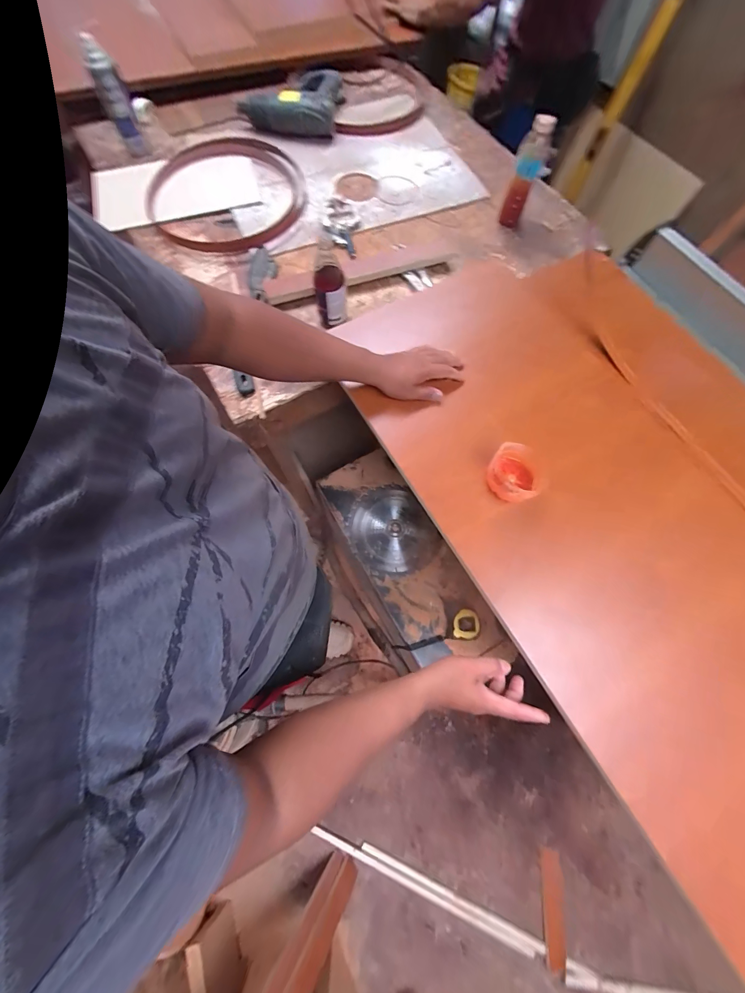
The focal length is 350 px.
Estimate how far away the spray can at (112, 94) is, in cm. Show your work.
Edge pixels: (85, 32), (140, 156)
Physical span ≈ 32.3 cm
Span in pixels = √((140 − 85)² + (156 − 32)²) = 136 px
Depth = focal length × physical span / span in pixels = 350 × 32.3 / 136 = 83.1 cm
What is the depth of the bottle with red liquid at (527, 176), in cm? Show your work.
Edge pixels: (545, 114), (511, 229)
Physical span ≈ 26.6 cm
Span in pixels = √((545 − 511)² + (229 − 114)²) = 120 px
Depth = focal length × physical span / span in pixels = 350 × 26.6 / 120 = 77.6 cm
